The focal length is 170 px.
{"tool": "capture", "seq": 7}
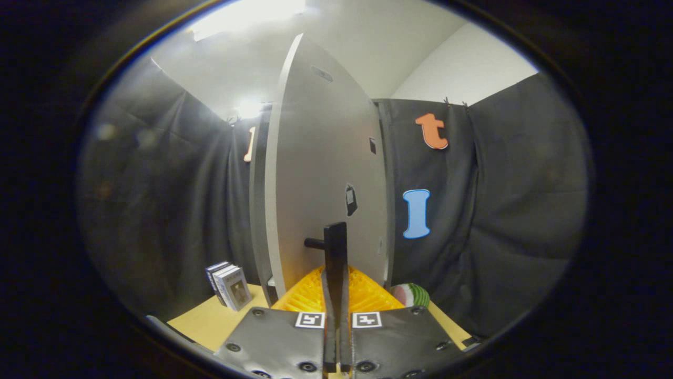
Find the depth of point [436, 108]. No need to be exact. 84 centimeters.
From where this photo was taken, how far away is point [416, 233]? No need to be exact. 84 centimeters.
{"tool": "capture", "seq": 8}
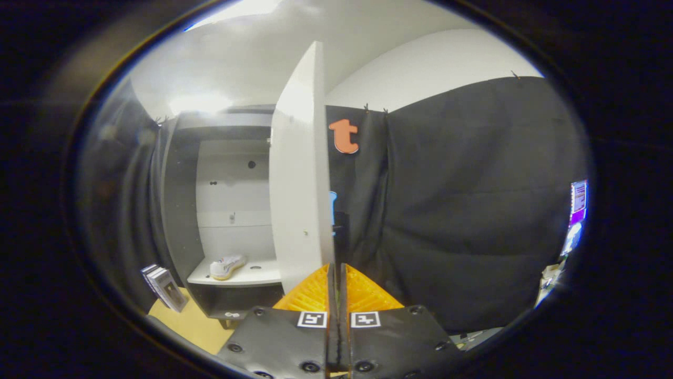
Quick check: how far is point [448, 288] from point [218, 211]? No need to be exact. 110 centimeters.
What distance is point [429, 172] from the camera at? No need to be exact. 72 centimeters.
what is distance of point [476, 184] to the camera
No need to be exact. 52 centimeters.
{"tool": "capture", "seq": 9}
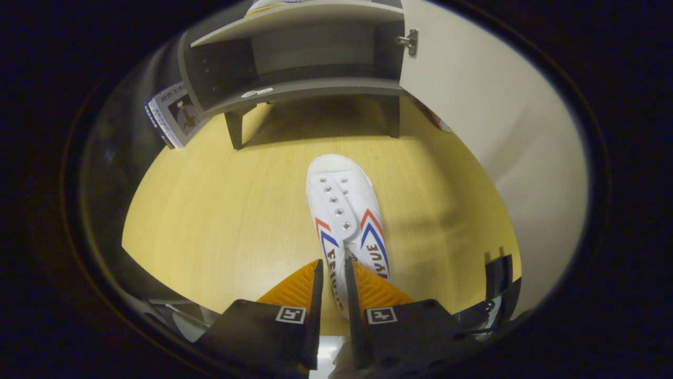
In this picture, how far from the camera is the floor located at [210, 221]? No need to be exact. 22 centimeters.
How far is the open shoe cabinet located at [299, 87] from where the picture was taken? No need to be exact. 20 centimeters.
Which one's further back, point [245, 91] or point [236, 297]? Point [245, 91].
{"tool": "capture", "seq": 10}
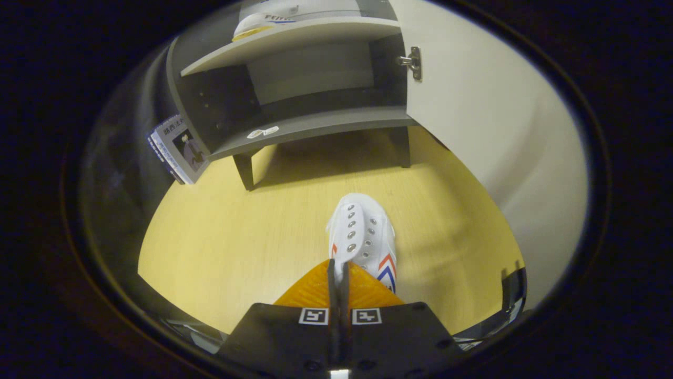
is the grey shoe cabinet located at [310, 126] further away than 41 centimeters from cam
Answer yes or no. No.
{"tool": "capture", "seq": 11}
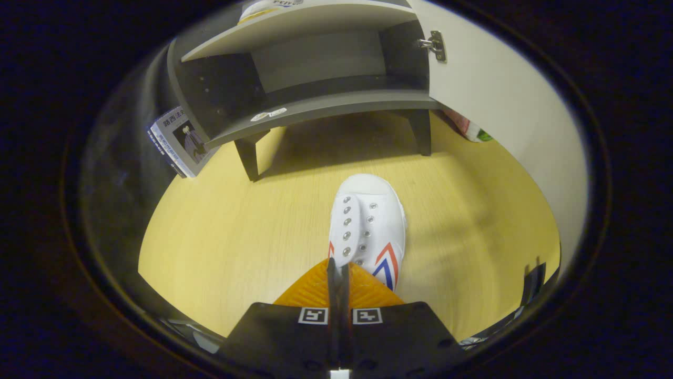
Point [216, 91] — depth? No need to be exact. 18 centimeters.
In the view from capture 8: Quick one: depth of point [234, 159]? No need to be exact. 64 centimeters.
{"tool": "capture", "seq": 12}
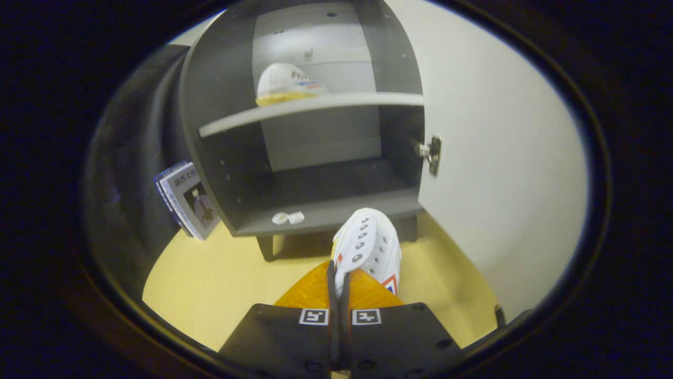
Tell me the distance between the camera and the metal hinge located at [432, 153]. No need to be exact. 20 centimeters.
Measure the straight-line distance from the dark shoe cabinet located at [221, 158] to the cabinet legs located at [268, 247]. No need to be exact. 22 centimeters.
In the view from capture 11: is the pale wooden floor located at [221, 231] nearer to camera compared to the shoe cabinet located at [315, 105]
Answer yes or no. No.
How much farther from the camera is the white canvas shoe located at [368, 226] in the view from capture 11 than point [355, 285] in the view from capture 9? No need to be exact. 6 centimeters.
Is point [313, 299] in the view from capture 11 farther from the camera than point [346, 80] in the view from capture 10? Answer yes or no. No.
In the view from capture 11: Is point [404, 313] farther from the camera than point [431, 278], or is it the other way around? Point [431, 278].
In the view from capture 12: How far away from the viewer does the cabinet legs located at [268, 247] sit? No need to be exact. 32 centimeters.
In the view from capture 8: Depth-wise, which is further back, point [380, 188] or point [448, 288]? Point [380, 188].
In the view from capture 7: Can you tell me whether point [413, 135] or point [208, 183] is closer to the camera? Point [208, 183].
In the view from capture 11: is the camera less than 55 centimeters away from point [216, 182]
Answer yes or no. Yes.
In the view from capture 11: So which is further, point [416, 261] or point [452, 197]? Point [452, 197].
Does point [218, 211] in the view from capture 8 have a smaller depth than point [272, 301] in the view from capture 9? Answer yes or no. No.
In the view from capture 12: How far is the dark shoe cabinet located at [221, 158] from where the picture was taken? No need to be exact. 23 centimeters.
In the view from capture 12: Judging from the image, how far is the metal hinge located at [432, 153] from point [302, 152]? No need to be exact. 38 centimeters.
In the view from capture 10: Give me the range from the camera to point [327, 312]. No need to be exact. 7 centimeters.
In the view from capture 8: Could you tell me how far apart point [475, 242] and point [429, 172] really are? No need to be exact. 42 centimeters.
